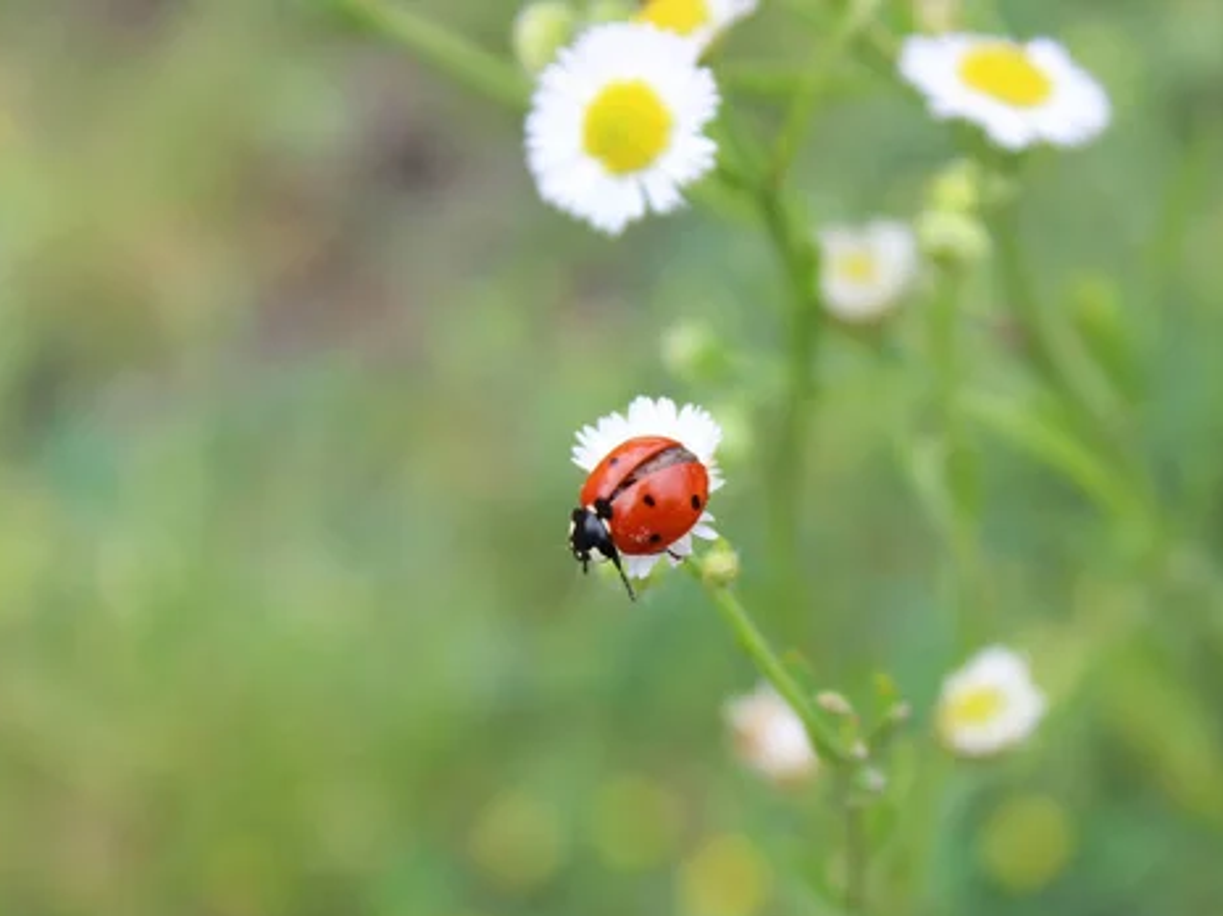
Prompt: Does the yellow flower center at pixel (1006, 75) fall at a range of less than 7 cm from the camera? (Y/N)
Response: N.

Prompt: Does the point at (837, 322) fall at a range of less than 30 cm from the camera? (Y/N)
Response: Y.

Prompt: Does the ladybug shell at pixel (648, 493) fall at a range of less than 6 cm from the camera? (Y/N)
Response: N.

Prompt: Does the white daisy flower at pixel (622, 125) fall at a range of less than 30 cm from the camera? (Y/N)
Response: Y.

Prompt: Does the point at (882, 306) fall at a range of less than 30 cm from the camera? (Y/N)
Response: Y.

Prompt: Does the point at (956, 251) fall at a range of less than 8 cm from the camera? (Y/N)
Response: N.

